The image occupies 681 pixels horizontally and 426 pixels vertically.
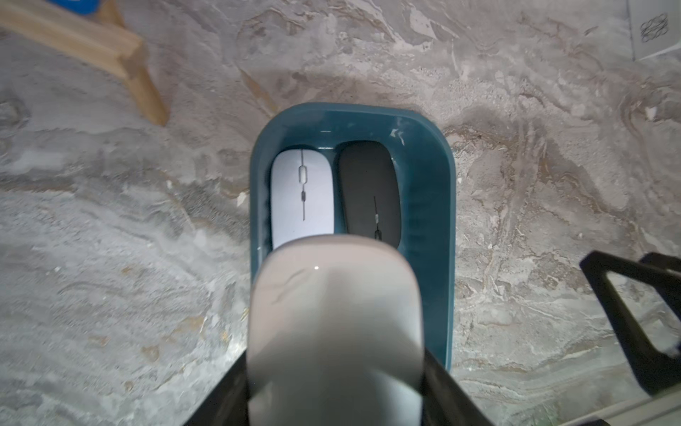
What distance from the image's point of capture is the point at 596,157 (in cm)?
31.7

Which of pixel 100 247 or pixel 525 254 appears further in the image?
pixel 525 254

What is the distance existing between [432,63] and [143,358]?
396mm

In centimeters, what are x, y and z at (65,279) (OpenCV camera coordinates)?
(-22.8, 5.0, 20.1)

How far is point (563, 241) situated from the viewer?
12.41 inches

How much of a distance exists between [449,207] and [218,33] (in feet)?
0.82

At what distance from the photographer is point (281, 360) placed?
2.83 inches

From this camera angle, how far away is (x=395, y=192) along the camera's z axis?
0.754ft

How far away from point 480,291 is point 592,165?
0.22m

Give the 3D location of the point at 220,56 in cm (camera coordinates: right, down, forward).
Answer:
(-10.4, -13.4, 21.4)

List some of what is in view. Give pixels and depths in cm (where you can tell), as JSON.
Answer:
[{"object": "flat white mouse", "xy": [302, 198], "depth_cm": 20.8}, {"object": "teal storage box", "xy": [442, 220], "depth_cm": 20.8}, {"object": "pale grey mouse", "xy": [333, 314]}, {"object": "black mouse", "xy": [368, 196], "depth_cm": 22.1}]

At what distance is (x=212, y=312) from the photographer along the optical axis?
0.746 feet

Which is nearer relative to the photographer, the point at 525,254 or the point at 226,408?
the point at 226,408

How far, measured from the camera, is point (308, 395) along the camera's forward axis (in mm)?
71

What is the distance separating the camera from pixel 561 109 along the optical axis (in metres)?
0.30

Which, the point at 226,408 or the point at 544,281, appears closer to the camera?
the point at 226,408

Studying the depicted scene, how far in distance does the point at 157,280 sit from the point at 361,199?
19.7 cm

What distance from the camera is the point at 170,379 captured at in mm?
223
